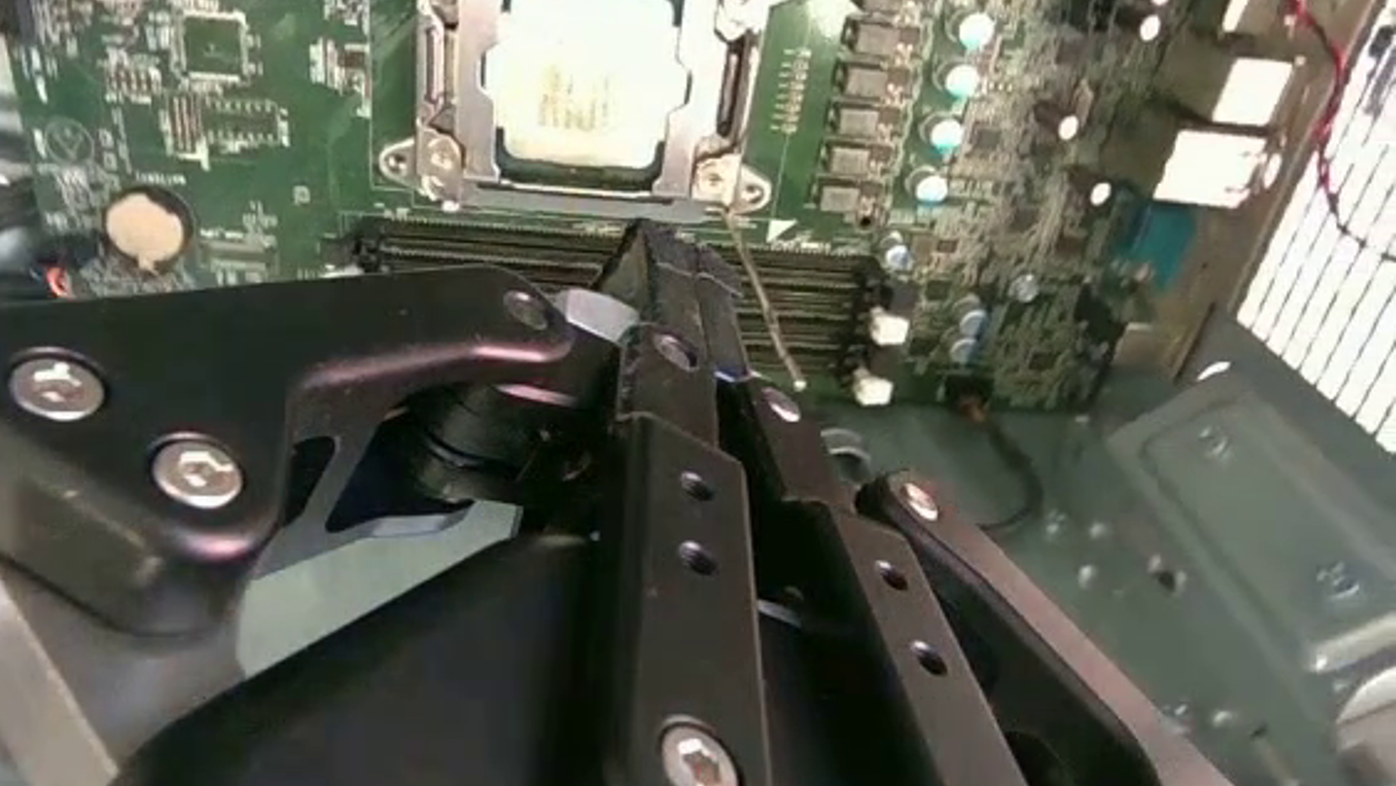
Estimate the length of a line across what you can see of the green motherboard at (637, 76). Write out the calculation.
Real size ≈ 28.8 cm
Edges: (16, 76), (1159, 76)
Apparent size = 1159 − 16 = 1143 px
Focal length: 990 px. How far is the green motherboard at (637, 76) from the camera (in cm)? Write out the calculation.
Depth = focal length × real size ÷ apparent size = 990 × 28.8 ÷ 1143 = 24.9 cm
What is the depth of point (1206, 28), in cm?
23.0
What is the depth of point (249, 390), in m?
0.08
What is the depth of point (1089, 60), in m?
0.24
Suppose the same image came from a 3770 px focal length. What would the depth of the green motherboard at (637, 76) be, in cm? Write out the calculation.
Depth = focal length × real size ÷ apparent size = 3770 × 28.8 ÷ 1143 = 95.0 cm
